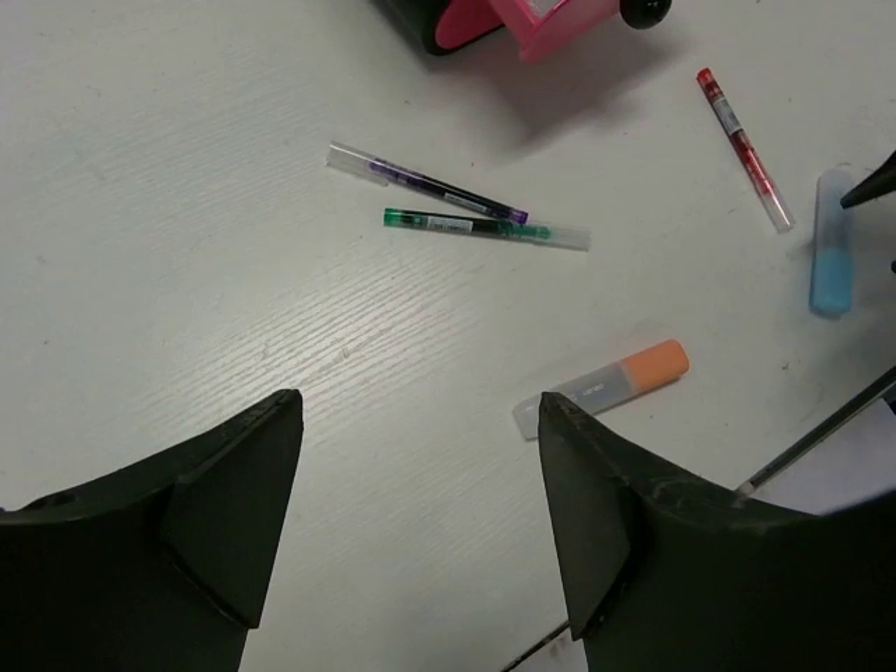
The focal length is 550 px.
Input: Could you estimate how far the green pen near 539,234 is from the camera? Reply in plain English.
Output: The green pen sits about 371mm away.
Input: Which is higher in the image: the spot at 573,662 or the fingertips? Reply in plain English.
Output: In the image, the fingertips appear higher than the spot at 573,662.
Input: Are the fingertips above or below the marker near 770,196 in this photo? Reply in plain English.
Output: The fingertips appear below the marker near 770,196 in the photo.
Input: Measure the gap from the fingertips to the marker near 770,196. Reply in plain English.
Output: The gap is 384mm.
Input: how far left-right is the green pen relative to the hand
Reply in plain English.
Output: Maybe 73mm to the right.
